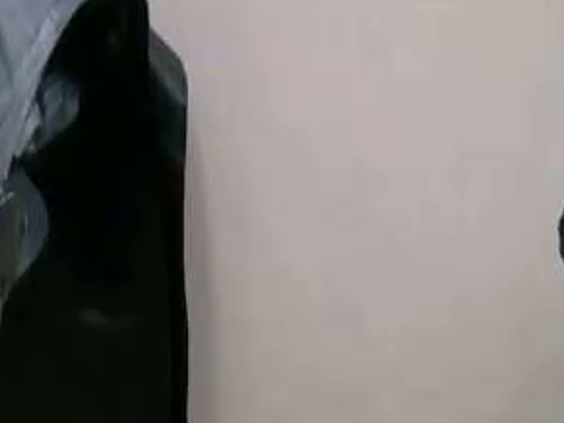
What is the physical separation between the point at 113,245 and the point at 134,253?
0.051ft

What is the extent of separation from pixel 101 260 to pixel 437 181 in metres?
0.253

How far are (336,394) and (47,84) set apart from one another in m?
0.291

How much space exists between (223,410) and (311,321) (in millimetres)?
92

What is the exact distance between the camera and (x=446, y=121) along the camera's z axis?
48.1 cm

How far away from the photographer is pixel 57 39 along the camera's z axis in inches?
13.94

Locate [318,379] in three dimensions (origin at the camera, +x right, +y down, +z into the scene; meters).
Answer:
(0.028, 0.101, 0.512)

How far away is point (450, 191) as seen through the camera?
49.0 centimetres

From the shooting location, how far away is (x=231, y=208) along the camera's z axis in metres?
0.488

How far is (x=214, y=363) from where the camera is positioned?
512mm

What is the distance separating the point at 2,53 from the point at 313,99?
22.1 centimetres

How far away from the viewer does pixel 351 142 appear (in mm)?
481

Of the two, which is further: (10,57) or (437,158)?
(437,158)

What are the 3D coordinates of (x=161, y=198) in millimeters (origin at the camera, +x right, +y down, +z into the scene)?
(-82, -7, 418)

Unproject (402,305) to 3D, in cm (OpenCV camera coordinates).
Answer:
(9.2, 5.5, 50.4)

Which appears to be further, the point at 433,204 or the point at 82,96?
the point at 433,204

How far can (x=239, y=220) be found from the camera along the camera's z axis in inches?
19.29

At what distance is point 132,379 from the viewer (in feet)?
1.475

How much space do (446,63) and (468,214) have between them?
88mm

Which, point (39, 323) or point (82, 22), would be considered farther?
point (39, 323)

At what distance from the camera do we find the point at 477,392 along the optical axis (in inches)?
20.35
